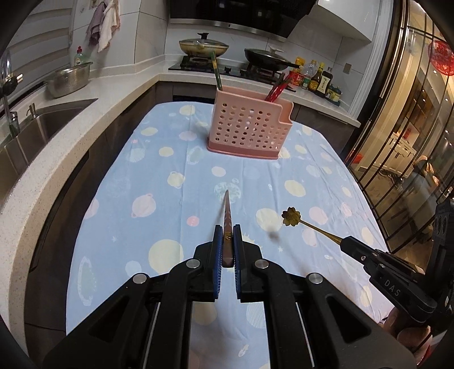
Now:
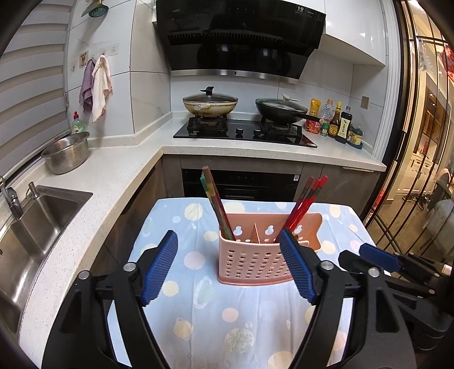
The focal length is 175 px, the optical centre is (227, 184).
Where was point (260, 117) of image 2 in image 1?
[246, 65]
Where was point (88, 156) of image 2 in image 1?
[87, 83]
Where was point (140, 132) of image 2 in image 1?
[139, 63]
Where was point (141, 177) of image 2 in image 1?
[141, 90]
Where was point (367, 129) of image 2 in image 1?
[346, 91]
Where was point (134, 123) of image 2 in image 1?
[136, 55]
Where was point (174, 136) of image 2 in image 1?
[168, 68]
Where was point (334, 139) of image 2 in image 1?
[314, 94]
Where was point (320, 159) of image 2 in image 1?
[297, 100]
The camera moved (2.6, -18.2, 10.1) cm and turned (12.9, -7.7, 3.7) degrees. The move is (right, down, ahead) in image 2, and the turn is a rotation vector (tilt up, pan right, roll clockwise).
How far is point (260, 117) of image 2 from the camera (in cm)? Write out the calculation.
Match in image 1: (246, 65)
Lens distortion: too large to triangulate
Estimated depth ≈ 119.9 cm
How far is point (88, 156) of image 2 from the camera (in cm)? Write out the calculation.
Match in image 1: (87, 83)
Lens distortion: too large to triangulate
Estimated depth ≈ 63.2 cm
